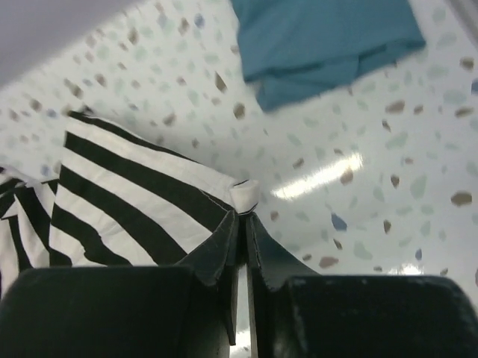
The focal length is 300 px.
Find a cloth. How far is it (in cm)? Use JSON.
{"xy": [306, 48], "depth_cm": 31.7}
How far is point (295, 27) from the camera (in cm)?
32.4
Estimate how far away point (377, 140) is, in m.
0.319
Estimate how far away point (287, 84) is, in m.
0.325
